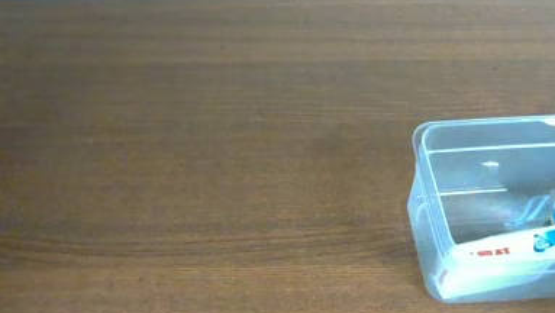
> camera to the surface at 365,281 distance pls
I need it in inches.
It's 15.9 in away.
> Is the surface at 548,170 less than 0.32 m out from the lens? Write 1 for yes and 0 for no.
0
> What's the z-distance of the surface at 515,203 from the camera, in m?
0.448 m.
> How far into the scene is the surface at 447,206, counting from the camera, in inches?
Around 17.7 in.
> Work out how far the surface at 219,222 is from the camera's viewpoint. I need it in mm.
Looks like 450 mm.
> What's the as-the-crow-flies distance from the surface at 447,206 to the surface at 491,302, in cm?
10.1 cm
